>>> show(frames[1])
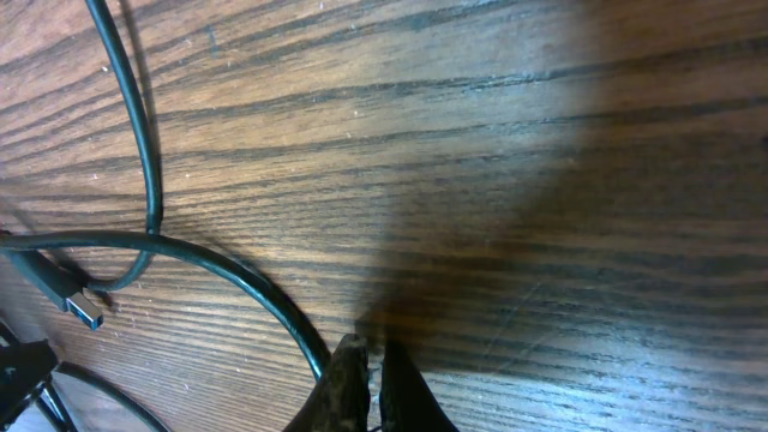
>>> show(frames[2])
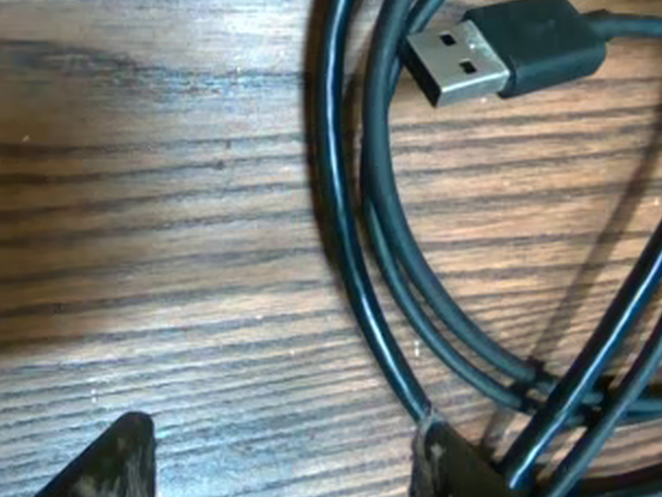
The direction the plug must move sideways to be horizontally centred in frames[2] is left.
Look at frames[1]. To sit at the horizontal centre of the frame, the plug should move right.
